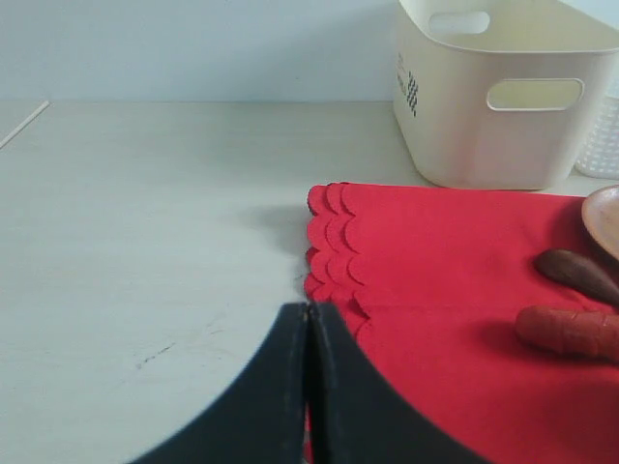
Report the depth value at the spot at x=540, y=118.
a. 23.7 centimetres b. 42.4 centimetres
b
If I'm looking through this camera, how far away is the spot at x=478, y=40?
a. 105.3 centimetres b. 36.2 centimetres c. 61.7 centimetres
c
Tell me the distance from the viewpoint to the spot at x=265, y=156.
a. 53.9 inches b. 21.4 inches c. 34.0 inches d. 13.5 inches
b
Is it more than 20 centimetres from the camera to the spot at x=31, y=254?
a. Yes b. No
a
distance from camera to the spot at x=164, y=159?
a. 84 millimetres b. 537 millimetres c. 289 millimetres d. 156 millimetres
b
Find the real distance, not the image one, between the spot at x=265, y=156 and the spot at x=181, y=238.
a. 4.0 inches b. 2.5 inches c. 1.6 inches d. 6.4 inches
d
